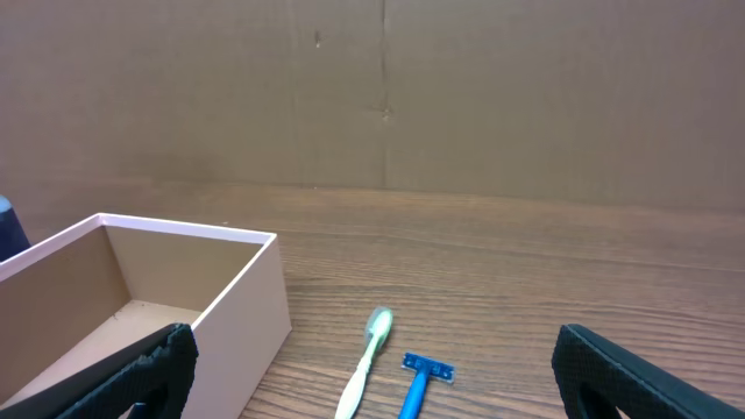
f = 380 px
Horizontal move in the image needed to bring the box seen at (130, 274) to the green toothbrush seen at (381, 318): right.
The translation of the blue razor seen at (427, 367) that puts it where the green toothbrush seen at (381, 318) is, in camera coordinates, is 36 mm left, 28 mm up and 39 mm forward.
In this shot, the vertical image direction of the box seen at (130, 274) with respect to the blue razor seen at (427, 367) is up.
